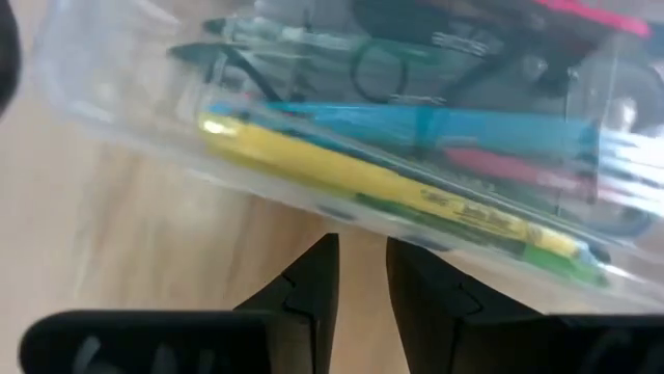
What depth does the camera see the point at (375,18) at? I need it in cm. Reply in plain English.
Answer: In this image, the depth of the point at (375,18) is roughly 13.3 cm.
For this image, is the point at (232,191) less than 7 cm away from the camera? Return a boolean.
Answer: False
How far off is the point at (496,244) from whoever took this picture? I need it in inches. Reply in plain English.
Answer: The point at (496,244) sits 5.4 in from the camera.
